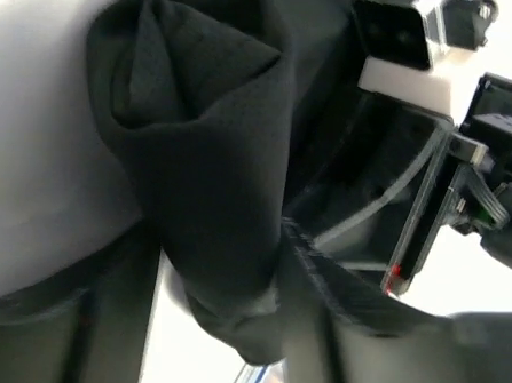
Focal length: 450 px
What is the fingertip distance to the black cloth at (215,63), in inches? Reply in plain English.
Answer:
Straight-line range from the fingertips to the black cloth at (215,63): 2.7 inches.
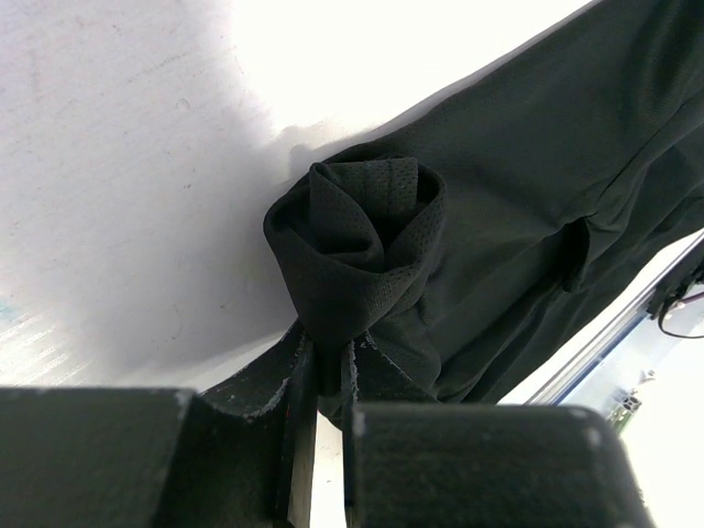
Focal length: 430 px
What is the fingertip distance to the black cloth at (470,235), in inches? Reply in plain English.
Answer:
Straight-line range from the fingertips to the black cloth at (470,235): 2.6 inches.
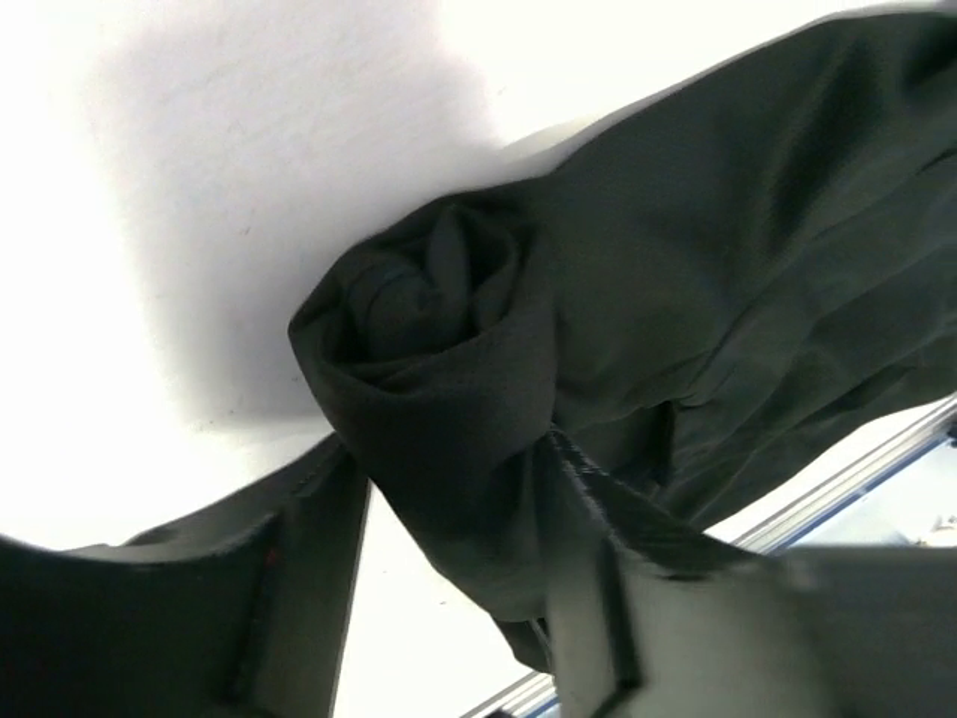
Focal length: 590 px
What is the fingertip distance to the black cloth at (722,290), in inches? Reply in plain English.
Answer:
Straight-line range from the fingertips to the black cloth at (722,290): 3.6 inches.
